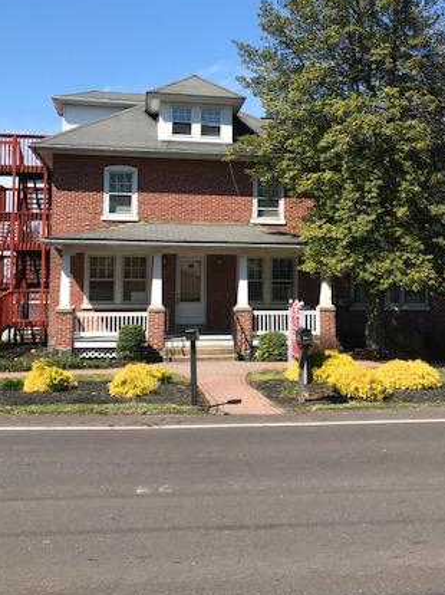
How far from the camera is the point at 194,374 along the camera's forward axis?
1295cm

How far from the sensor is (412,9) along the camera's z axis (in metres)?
18.7

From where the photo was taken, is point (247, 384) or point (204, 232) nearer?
point (247, 384)

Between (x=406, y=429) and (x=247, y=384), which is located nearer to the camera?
(x=406, y=429)

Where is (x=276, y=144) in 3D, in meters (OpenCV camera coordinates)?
(1.52, -4.33, 20.10)

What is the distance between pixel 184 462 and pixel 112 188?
15526 mm

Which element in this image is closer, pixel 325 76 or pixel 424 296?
pixel 325 76

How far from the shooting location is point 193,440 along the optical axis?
985 centimetres

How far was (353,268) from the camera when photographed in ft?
61.0

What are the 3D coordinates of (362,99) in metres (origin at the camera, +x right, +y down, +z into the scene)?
(3.58, -5.06, 17.95)

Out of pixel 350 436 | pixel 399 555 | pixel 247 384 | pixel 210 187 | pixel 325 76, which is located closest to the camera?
pixel 399 555

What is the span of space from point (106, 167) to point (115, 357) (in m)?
6.17

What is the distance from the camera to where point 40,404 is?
42.5 ft

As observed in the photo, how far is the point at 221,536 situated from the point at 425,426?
5.88m

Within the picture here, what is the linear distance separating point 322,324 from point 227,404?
8873 millimetres

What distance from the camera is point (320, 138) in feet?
62.8

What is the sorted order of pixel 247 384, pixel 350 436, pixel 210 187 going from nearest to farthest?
pixel 350 436
pixel 247 384
pixel 210 187

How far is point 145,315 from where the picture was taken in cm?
2122

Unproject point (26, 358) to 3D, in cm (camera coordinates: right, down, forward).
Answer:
(-532, 163, 2029)

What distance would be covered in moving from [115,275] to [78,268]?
3.79 ft

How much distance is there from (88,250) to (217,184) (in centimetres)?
466

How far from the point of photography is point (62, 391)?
14.3 m

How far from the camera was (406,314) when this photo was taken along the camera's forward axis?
23.8 m
